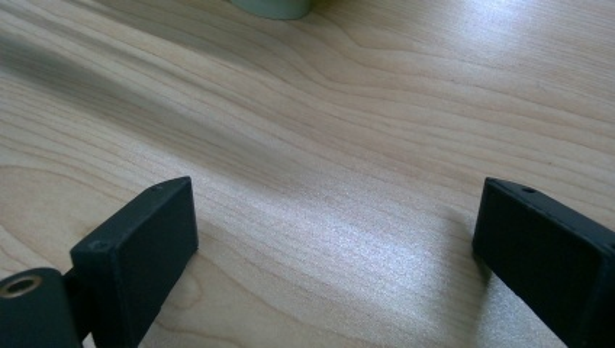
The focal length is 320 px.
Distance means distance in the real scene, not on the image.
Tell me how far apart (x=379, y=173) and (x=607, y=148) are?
8.5 cm

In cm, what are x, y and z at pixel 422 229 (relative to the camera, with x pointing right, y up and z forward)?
(3.7, -1.8, 10.1)

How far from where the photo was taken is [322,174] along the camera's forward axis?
110 millimetres

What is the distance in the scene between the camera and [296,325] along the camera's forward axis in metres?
0.088

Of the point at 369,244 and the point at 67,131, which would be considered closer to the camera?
the point at 369,244

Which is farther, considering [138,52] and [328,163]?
[138,52]

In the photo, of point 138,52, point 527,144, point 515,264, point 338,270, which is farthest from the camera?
point 138,52

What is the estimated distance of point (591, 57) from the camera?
5.34 inches

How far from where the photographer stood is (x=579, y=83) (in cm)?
12.9

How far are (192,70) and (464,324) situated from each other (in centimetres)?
13.5

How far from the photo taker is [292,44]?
0.140 meters

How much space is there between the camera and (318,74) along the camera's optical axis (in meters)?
0.132

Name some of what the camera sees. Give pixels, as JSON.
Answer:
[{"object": "basket", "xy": [271, 6]}]

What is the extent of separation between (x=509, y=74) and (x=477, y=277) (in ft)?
0.291

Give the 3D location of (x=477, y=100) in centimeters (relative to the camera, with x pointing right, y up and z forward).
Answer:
(6.8, 2.9, 12.5)

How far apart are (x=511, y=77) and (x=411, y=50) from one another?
0.140ft

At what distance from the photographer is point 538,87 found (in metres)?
0.128

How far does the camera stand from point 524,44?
0.458ft
